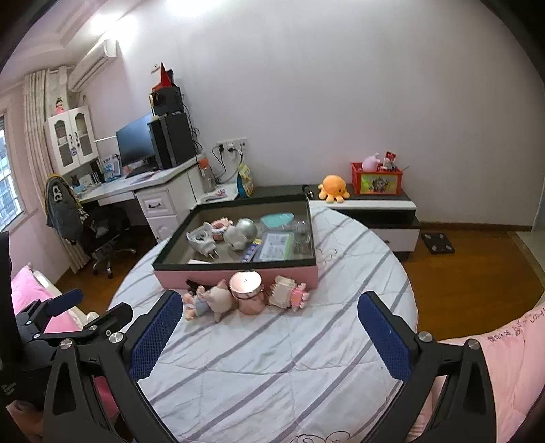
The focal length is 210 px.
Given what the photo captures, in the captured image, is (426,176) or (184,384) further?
(426,176)

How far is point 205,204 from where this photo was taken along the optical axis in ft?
1.685

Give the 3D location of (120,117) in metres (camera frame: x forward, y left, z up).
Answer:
(1.437, 1.450, 1.133)

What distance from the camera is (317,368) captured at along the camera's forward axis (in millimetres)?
202

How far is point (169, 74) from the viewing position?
1052 mm

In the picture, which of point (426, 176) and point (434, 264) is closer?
point (434, 264)

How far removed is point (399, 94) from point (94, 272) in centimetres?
305.7

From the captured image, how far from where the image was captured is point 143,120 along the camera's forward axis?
1.281 m

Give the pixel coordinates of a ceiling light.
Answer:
[191, 4]

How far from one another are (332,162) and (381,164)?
0.352 meters

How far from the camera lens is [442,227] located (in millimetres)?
1379

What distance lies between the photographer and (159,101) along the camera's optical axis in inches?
42.07

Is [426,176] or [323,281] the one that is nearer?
[323,281]

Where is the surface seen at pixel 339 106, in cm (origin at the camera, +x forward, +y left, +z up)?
(115.3, -47.1, 84.3)

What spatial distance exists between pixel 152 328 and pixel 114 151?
2.446 metres

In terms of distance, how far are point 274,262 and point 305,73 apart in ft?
4.467

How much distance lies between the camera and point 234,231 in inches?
15.44

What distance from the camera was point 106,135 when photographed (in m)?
1.568
